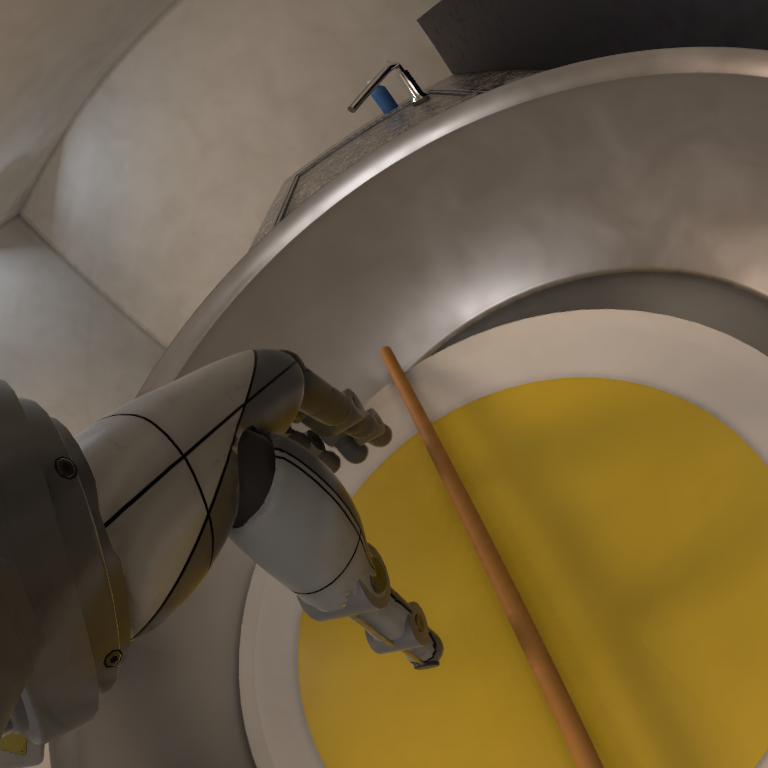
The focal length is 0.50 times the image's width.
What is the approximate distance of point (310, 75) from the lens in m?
2.033

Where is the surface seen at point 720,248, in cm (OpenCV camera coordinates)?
(27.9, -11.2, 21.4)

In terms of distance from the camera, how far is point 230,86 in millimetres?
1986

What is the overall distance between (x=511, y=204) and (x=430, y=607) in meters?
0.350

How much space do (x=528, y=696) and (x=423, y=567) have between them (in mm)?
100

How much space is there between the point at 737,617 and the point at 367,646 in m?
0.205

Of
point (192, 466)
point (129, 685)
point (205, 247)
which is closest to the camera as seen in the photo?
point (192, 466)

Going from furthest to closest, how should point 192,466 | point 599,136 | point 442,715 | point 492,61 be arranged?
point 492,61 → point 599,136 → point 442,715 → point 192,466

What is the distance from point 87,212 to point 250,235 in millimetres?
1581

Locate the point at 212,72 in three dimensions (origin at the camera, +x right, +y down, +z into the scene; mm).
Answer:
(-1226, -2228, 1877)

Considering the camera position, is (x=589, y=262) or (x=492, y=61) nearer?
(x=589, y=262)

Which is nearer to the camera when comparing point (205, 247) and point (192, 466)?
point (192, 466)

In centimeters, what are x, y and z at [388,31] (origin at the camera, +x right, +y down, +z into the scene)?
(3.1, -246.2, 184.8)

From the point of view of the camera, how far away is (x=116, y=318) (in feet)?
9.863

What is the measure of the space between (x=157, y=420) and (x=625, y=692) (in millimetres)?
208

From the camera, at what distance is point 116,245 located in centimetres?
264.9

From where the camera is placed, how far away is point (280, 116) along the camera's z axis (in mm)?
2221

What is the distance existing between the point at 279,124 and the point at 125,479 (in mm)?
3014

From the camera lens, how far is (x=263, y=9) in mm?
1608

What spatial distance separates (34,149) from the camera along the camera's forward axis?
160.1 centimetres

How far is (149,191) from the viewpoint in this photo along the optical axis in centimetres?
240.7

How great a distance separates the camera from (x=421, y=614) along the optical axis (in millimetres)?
126

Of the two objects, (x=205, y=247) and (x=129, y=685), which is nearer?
(x=129, y=685)
